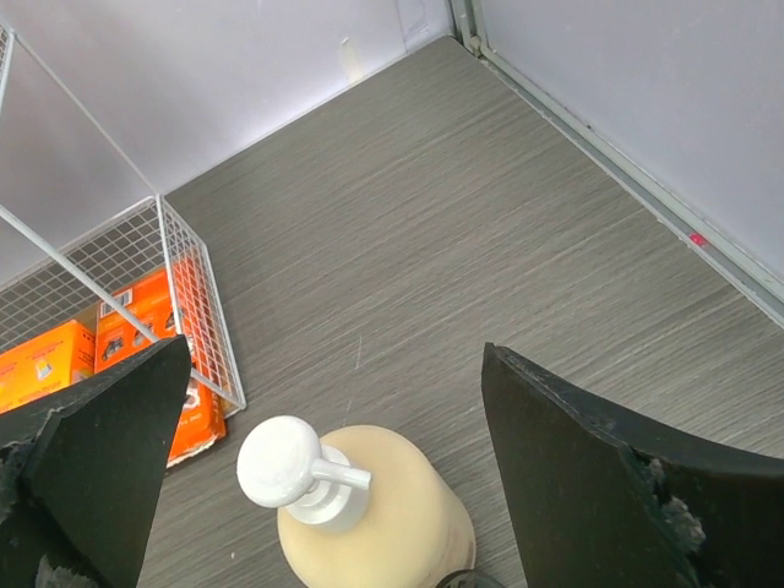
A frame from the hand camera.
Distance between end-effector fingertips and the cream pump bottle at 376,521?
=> Something like 3.8 in.
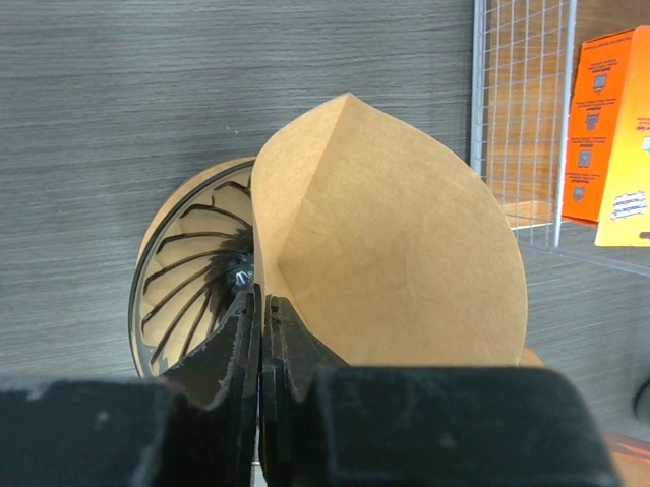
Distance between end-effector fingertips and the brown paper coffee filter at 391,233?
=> Something like 2.0 in.
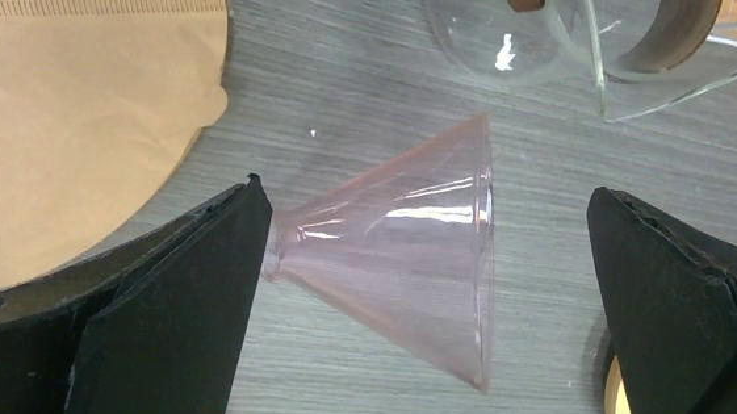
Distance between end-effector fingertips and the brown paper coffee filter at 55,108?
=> Something like 6.7 in.
